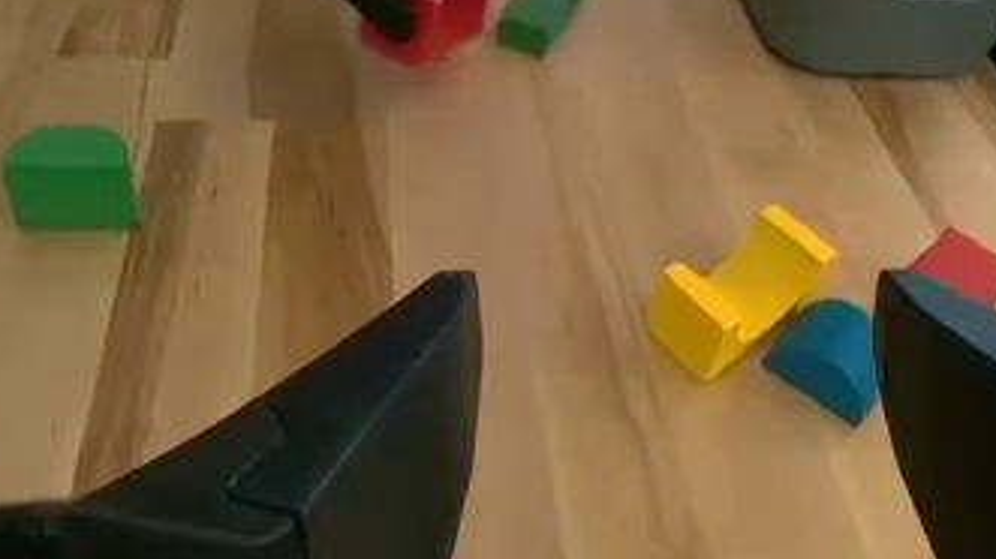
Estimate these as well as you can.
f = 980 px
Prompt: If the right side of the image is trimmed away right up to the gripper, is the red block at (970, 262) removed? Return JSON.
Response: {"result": "yes"}

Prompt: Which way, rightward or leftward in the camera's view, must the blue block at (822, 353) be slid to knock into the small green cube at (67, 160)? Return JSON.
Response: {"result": "leftward"}

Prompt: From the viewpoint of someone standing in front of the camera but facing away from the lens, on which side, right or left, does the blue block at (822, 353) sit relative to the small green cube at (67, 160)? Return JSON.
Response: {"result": "right"}

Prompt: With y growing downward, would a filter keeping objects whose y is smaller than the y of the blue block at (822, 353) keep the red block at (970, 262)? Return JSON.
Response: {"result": "yes"}

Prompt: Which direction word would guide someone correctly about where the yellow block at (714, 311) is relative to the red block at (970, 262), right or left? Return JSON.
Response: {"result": "left"}

